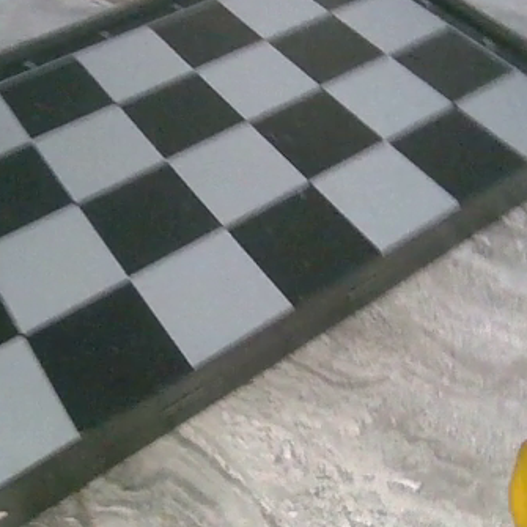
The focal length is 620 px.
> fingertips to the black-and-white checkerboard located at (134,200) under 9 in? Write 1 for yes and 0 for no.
1
